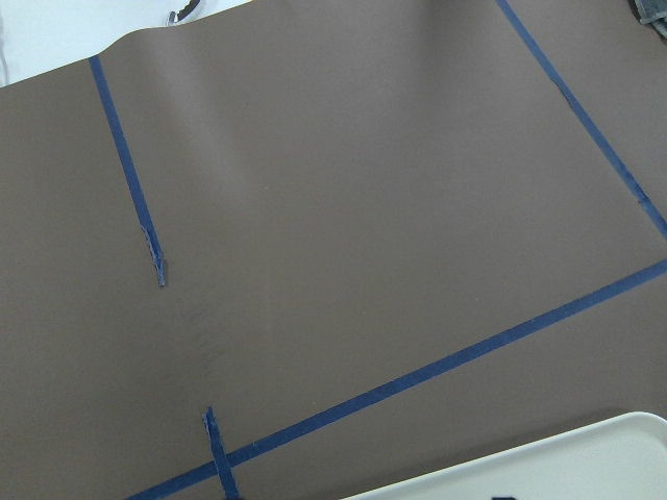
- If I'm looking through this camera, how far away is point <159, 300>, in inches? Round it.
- approx. 16 inches
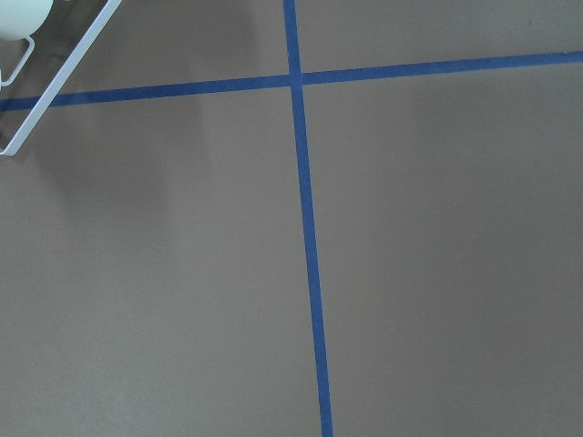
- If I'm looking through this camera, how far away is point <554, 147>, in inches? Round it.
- approx. 15 inches
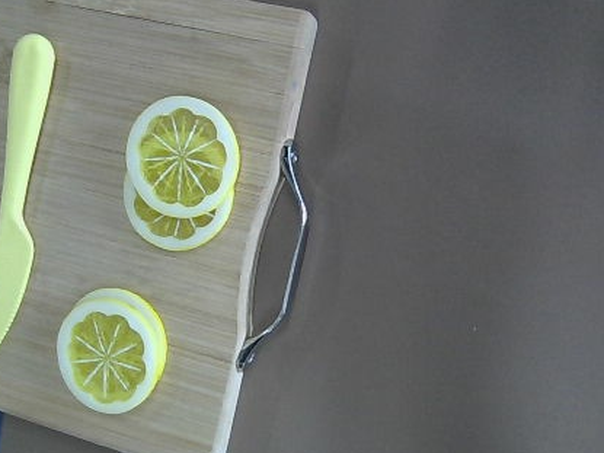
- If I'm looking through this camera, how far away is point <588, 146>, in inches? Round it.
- approx. 12 inches
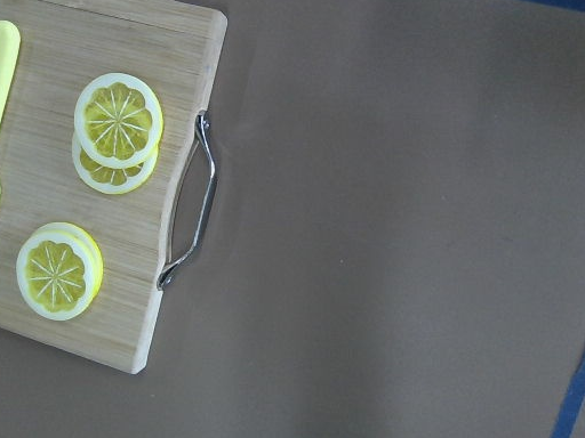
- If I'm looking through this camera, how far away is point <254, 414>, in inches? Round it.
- approx. 14 inches
